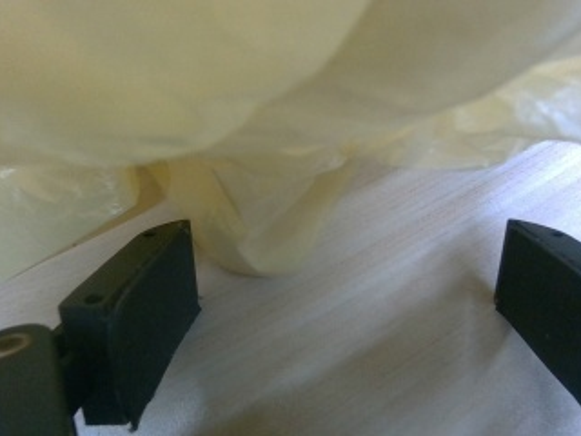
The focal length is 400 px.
* **pixel x=512, y=109 camera distance (cm):** 12.0
* **distance between pixel x=485, y=148 and pixel x=133, y=197 (cm):** 10.4
* **pixel x=480, y=189 observed depth (cm):** 12.2
* **pixel x=502, y=280–pixel x=396, y=298 distance (cm):** 2.7
* **camera range to pixel x=502, y=280 (cm):** 9.5
